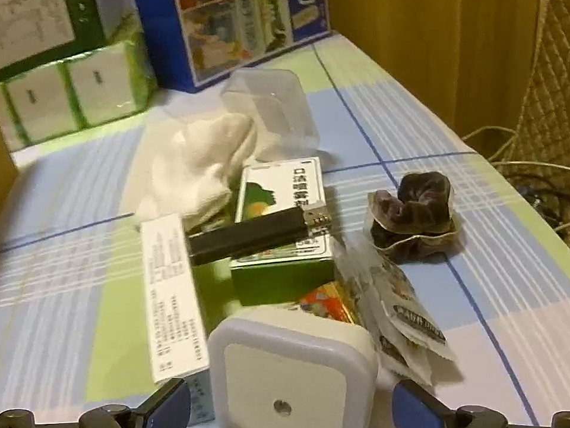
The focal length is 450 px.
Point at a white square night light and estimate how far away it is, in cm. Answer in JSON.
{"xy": [291, 393], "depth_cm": 16.5}
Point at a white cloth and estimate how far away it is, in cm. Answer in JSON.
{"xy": [196, 166], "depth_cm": 30.4}
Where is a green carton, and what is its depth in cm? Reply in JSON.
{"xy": [24, 11], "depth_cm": 37.8}
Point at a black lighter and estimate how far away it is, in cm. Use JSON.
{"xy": [256, 232], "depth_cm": 24.8}
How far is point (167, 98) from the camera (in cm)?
52.5
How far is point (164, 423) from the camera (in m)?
0.111
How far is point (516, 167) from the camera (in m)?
0.823
